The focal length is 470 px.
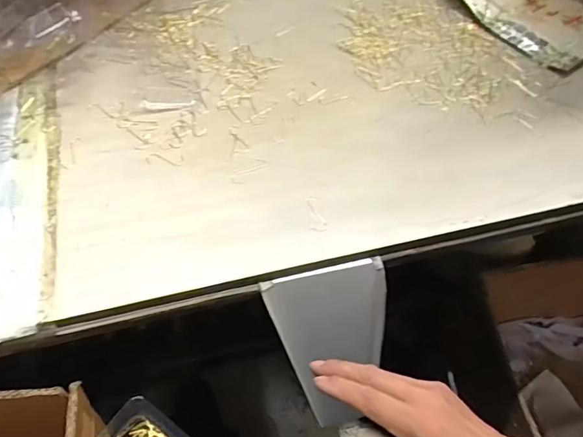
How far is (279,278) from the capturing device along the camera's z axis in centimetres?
44.8

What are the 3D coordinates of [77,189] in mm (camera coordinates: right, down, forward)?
(-224, -30, 490)

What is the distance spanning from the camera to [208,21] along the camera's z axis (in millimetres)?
645

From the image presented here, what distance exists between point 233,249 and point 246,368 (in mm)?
734

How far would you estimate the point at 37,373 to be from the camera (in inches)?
39.71

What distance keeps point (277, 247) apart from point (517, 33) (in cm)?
44.5

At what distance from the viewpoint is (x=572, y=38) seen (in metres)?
0.61

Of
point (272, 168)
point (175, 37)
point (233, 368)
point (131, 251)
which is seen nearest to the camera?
point (131, 251)

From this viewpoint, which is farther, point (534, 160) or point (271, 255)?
point (534, 160)

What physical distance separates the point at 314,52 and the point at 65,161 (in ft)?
1.08

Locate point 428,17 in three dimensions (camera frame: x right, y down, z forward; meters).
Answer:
(0.189, -0.277, 0.651)

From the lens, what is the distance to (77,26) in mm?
606

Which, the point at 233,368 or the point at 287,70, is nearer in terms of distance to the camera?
the point at 287,70

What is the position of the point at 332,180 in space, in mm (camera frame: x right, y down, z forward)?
(45, -42, 517)

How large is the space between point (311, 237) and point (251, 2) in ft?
1.28

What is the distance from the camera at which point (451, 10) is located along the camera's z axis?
0.66 meters

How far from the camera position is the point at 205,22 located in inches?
25.40

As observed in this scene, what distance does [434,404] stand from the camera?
32.9cm

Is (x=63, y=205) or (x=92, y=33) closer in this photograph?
(x=63, y=205)

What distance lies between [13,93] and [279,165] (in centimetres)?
34.0

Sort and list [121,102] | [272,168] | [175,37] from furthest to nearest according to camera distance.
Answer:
1. [175,37]
2. [121,102]
3. [272,168]

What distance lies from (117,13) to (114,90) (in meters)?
0.15

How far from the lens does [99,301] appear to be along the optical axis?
1.411 feet
